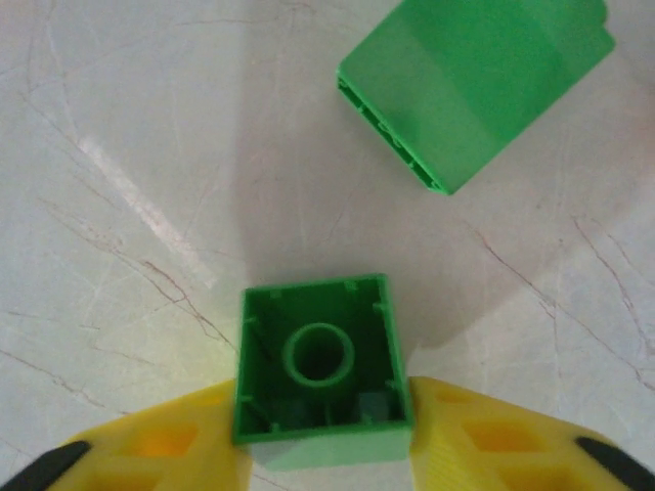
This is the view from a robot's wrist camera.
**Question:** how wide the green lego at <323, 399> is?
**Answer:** Around 3.1 centimeters.

